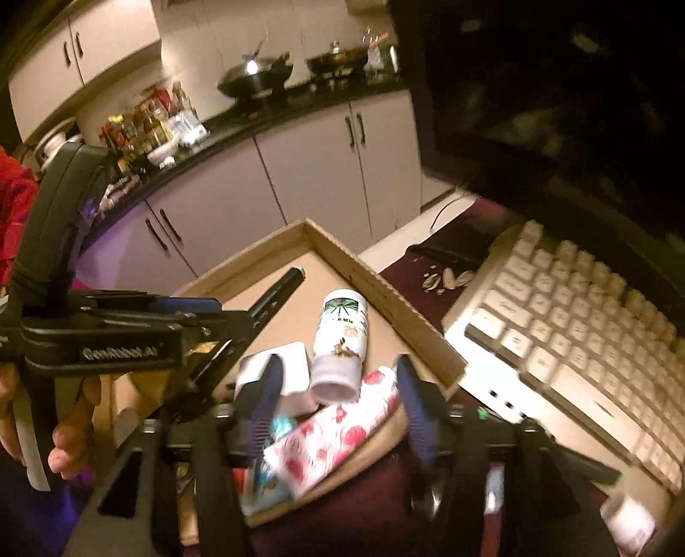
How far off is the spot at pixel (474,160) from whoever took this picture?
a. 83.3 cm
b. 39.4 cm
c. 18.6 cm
c
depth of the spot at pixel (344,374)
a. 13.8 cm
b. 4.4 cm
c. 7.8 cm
a
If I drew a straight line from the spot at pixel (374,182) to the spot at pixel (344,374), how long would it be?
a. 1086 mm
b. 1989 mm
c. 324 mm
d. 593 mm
a
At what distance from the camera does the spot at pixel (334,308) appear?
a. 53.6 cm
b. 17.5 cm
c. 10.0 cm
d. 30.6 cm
b
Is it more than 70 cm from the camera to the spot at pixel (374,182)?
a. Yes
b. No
a
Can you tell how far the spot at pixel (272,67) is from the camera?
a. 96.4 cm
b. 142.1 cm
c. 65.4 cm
c
